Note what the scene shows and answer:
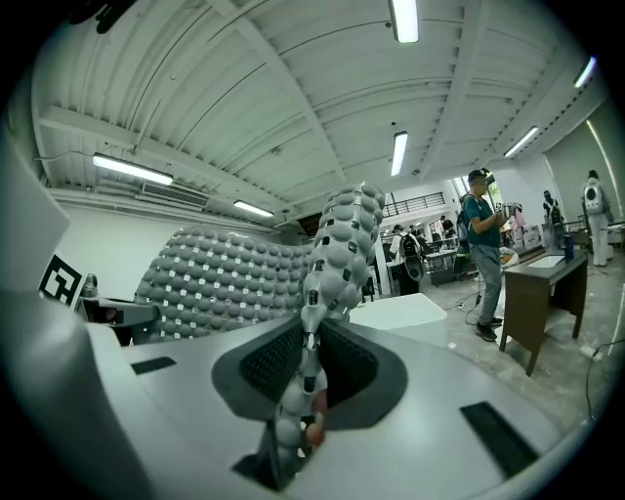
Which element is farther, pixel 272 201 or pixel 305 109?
pixel 272 201

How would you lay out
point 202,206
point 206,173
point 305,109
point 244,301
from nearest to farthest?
point 244,301
point 305,109
point 206,173
point 202,206

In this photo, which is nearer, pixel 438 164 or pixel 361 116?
pixel 361 116

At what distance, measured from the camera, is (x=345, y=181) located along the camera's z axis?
2.943m

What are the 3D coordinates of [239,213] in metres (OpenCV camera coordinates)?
(-2.030, -0.933, 3.797)

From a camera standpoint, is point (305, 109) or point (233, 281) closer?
point (233, 281)

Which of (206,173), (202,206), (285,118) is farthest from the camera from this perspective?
(202,206)

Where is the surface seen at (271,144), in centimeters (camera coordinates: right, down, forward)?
(-57.9, -146.2, 180.2)

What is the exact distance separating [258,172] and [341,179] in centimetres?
161.7

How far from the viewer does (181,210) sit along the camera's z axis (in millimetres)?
2225

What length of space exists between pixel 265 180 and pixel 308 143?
1149 millimetres

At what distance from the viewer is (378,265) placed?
3626 millimetres

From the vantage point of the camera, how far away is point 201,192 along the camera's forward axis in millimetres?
2200

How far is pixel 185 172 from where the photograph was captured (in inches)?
69.35

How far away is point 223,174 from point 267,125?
1.102 meters

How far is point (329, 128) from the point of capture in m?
1.697

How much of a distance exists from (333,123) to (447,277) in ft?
13.887

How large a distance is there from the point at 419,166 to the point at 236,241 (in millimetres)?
4145

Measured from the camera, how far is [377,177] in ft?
10.582

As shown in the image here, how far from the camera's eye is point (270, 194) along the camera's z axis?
10.523 feet

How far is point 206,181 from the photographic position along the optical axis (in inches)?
84.72

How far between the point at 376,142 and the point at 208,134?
2.474 metres

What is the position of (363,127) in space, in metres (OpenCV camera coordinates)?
(0.731, -1.713, 1.704)
